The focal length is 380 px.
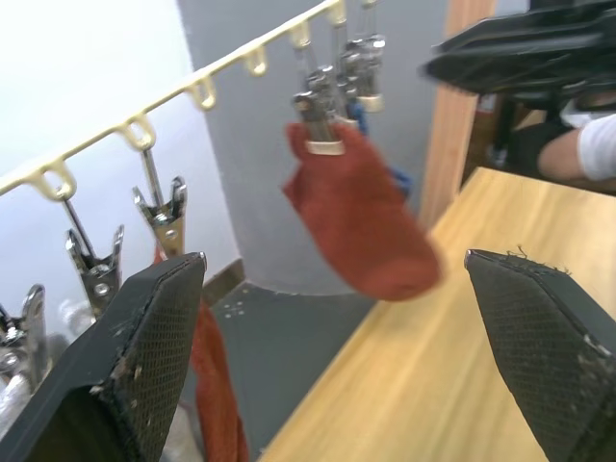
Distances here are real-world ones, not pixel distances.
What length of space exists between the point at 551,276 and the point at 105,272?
20.3 cm

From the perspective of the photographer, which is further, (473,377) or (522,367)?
(473,377)

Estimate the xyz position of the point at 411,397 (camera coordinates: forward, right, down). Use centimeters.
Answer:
(28.3, 7.9, 12.8)

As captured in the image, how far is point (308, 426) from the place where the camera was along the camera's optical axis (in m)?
0.273

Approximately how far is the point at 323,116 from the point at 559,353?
0.188 metres

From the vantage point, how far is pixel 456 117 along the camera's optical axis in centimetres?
44.6

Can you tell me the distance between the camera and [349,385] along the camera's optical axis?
296 mm

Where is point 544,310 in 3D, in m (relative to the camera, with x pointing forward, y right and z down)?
(0.072, 0.046, 0.016)

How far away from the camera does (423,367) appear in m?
0.303

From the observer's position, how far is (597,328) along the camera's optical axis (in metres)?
0.062

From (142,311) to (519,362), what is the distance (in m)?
0.078

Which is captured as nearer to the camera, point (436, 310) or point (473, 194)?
point (436, 310)

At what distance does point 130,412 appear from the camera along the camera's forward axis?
61mm

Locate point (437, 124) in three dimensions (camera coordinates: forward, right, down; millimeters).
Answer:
(455, 158, -126)

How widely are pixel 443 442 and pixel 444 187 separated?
0.335 metres

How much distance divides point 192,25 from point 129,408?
95.8 cm

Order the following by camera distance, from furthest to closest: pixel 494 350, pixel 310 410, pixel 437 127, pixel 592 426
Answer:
pixel 437 127 → pixel 310 410 → pixel 494 350 → pixel 592 426

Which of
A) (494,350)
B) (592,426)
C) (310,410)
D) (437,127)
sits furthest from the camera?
(437,127)

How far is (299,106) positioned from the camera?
0.228 meters

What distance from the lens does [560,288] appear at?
72 mm

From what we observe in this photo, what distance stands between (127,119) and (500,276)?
17.1cm

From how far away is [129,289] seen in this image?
74 mm
